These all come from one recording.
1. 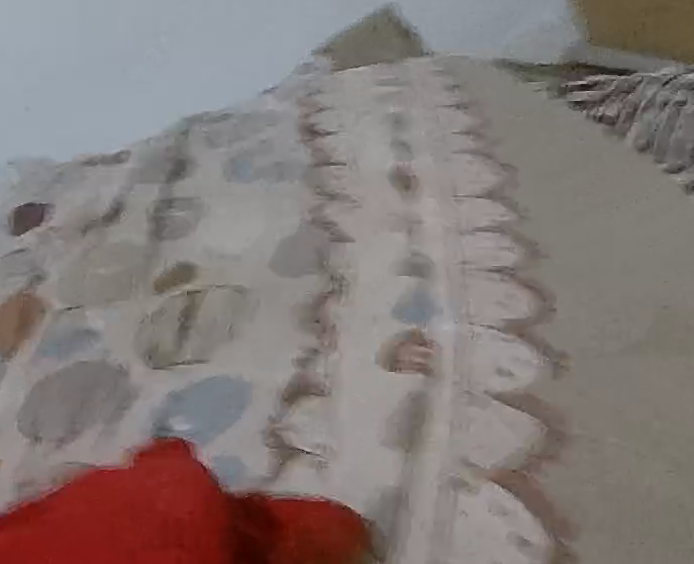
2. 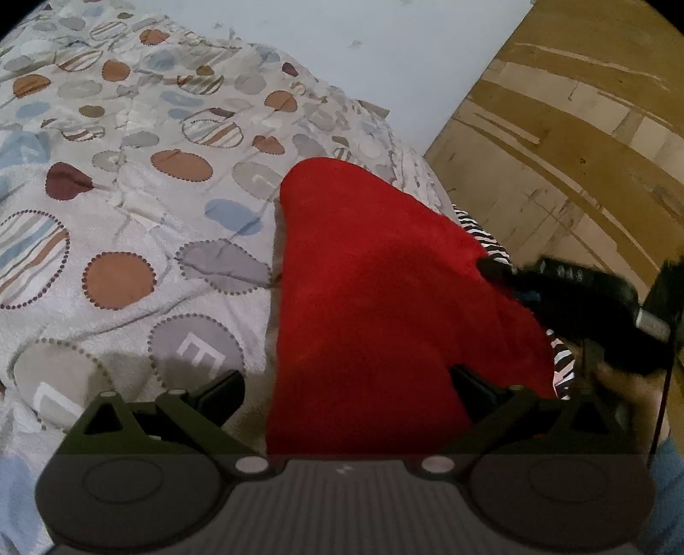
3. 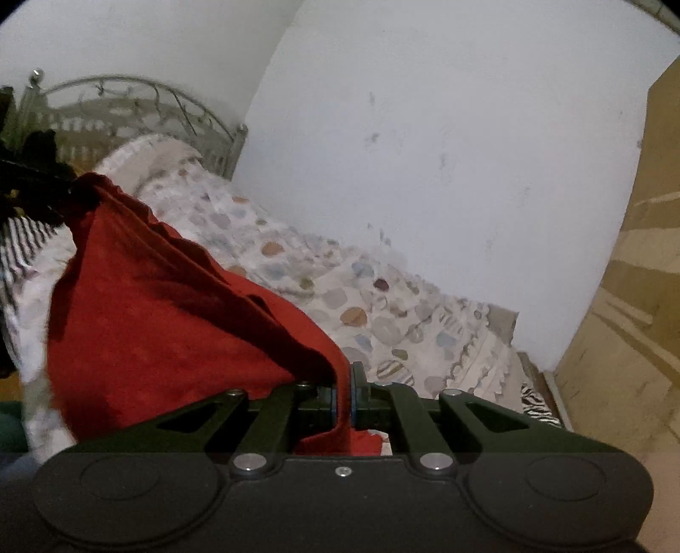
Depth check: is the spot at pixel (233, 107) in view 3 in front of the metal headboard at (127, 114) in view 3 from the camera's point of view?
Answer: No
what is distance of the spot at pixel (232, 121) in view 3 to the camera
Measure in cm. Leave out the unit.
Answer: 181.5
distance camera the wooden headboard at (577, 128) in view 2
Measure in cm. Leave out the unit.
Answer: 73.6
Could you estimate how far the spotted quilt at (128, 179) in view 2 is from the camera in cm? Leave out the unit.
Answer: 20.1
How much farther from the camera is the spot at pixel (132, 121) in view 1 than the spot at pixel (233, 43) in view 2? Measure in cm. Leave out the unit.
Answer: 95.9
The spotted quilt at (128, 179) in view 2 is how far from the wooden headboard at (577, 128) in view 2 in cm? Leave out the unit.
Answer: 119.1
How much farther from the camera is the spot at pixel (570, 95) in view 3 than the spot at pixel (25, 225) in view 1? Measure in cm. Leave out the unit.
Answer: 42.2
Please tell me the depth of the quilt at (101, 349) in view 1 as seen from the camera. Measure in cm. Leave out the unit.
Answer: 47.4
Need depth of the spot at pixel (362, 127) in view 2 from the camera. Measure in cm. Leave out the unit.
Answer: 61.1
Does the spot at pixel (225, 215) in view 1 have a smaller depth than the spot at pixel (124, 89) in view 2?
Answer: No
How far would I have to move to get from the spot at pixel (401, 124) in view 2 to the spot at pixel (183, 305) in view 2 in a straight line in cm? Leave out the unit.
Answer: 154.1
